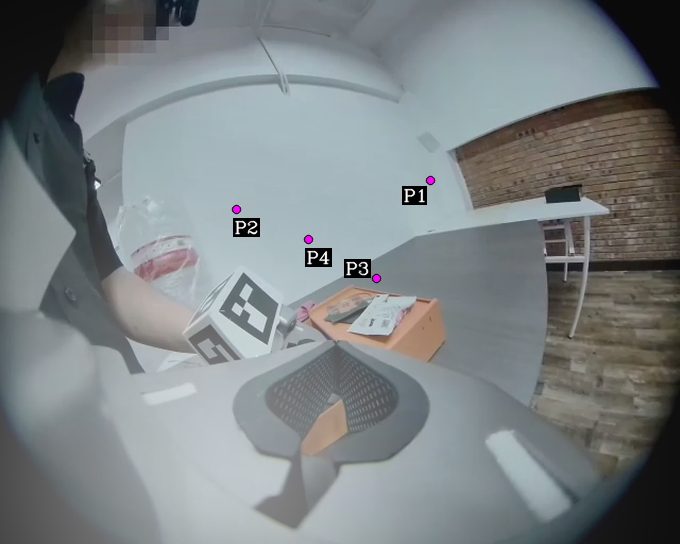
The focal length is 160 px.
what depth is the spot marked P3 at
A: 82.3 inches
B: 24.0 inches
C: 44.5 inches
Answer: B
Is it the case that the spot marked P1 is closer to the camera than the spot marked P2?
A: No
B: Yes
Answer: A
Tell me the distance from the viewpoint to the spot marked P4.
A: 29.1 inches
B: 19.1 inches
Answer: A
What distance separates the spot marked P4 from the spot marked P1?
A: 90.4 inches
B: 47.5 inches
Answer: B
